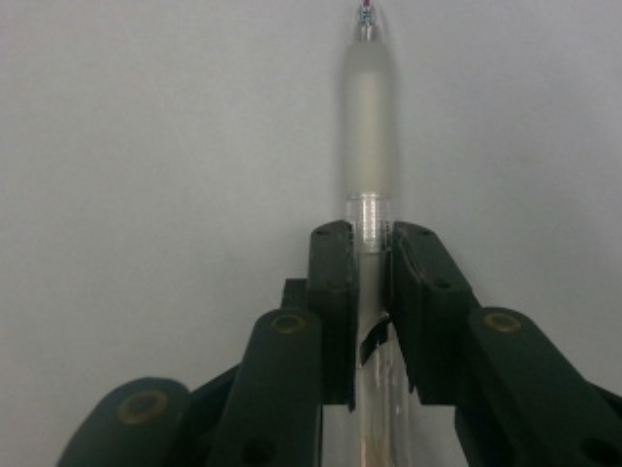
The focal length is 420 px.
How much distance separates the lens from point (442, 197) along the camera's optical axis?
0.112 metres

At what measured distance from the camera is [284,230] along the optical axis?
0.115 metres

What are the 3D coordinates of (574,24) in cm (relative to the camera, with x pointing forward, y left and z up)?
(11.2, -7.2, 5.8)

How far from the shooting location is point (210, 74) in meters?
0.118

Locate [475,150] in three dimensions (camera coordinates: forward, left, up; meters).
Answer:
(0.112, -0.045, 0.022)

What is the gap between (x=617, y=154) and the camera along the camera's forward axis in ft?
0.360

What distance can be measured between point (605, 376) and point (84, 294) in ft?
0.467

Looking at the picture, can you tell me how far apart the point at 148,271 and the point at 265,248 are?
0.033m

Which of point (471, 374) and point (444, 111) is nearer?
point (471, 374)

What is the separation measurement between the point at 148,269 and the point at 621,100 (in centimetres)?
13.7

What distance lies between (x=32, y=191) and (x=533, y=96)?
0.140 meters

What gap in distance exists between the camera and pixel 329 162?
0.348ft

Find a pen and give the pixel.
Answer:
[366, 106]

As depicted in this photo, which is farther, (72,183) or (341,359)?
(72,183)

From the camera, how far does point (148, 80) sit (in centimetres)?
11.9

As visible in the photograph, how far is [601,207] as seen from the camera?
11.0 centimetres

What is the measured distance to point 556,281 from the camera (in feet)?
0.360
